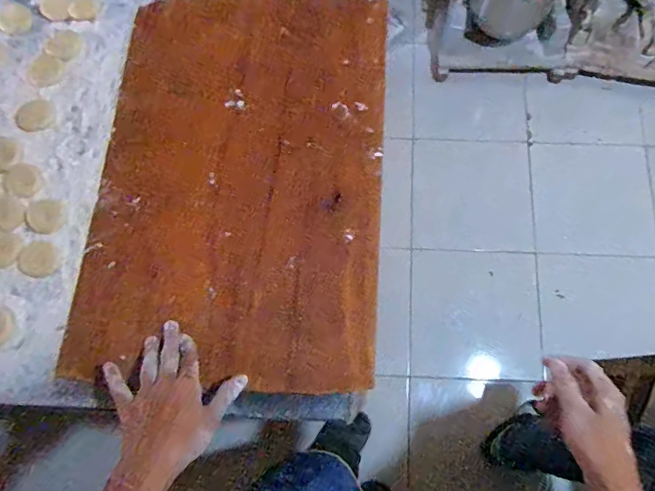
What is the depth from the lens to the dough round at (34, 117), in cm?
65.2
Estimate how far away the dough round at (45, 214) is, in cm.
61.5
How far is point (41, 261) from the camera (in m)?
0.61
